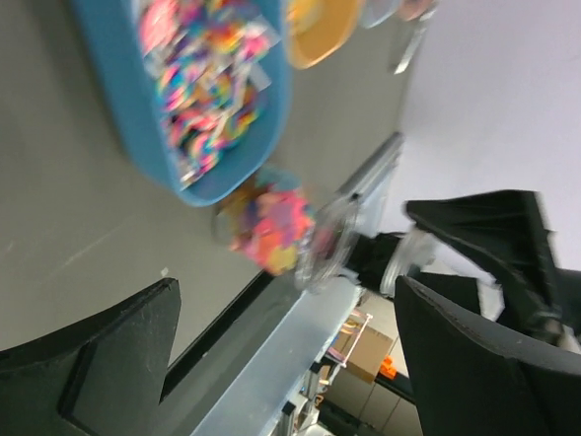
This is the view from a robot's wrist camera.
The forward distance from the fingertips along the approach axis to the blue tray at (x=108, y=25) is 0.08 m.
